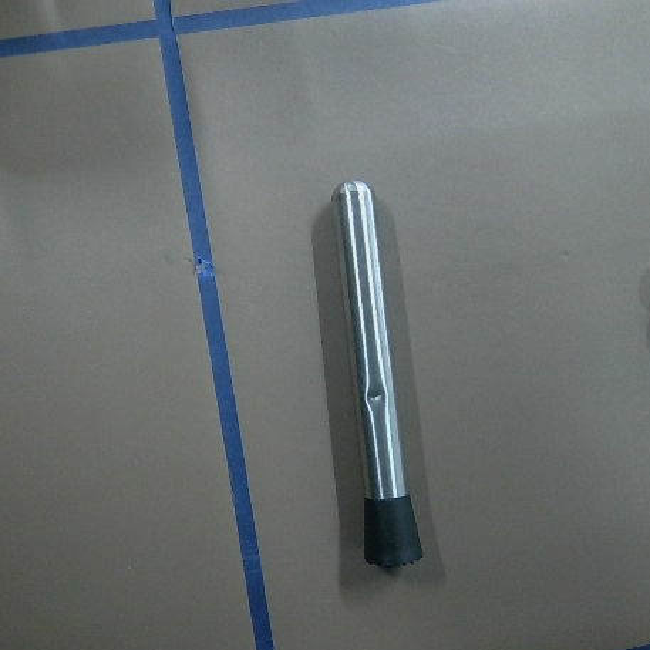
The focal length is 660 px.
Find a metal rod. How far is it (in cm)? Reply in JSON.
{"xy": [373, 386], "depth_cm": 35.5}
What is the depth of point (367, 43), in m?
0.374
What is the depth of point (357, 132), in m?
0.374
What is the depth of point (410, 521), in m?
0.357
